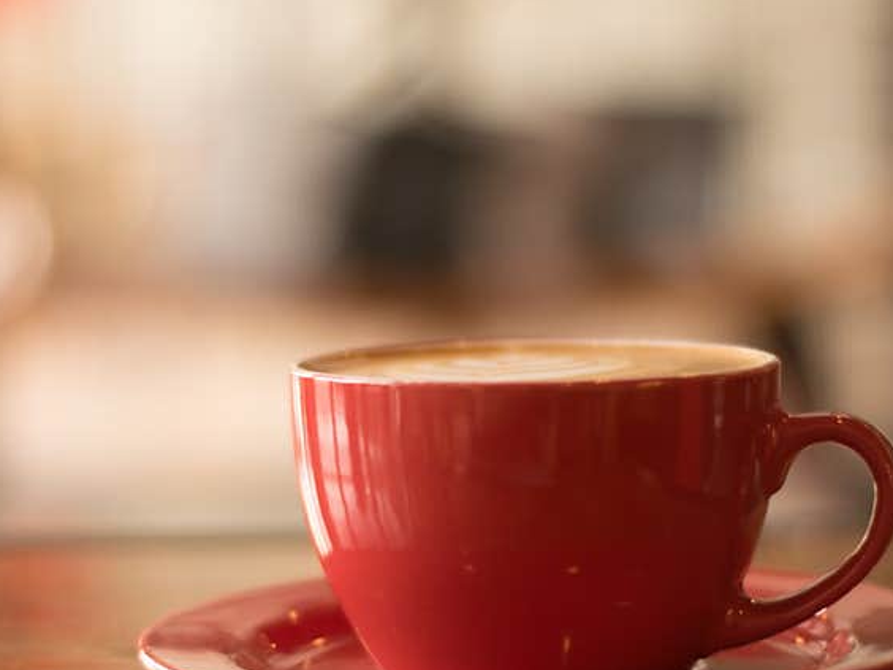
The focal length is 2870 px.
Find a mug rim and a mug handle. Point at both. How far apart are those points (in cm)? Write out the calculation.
Mug rim: at (638, 379), depth ≈ 54.5 cm
Mug handle: at (866, 550), depth ≈ 57.4 cm
Offset across the image ≈ 5.8 cm
Depth offset = 57.4 - 54.5 = 2.9 cm
Straight-line distance = √(offset across the image² + depth offset²) = √(5.8² + 2.9²) = 6.5 cm
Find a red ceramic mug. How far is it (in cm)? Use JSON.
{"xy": [559, 507], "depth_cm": 54.7}
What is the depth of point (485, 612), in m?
0.557
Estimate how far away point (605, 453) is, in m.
0.546
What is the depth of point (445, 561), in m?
0.556
